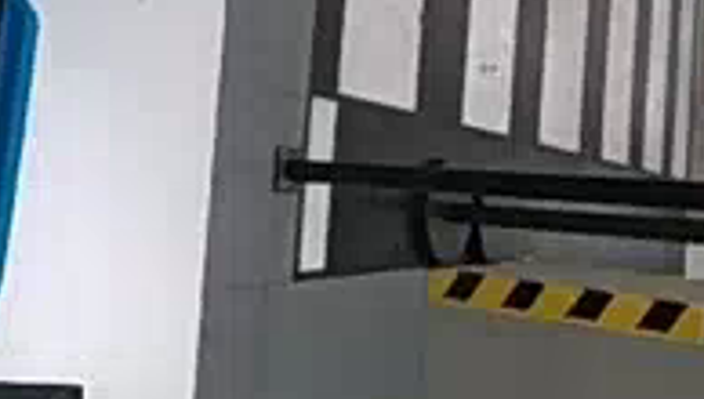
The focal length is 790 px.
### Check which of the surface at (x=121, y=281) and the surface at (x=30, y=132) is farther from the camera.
surface at (x=121, y=281)

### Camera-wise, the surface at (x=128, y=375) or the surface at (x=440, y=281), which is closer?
surface at (x=128, y=375)

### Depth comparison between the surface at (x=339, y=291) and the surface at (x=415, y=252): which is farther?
surface at (x=415, y=252)

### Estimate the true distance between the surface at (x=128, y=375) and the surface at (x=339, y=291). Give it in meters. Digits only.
1.59

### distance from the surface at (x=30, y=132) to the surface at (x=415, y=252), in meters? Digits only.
2.02

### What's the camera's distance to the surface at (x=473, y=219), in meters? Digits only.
2.50

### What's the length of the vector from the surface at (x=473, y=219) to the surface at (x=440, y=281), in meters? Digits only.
0.23

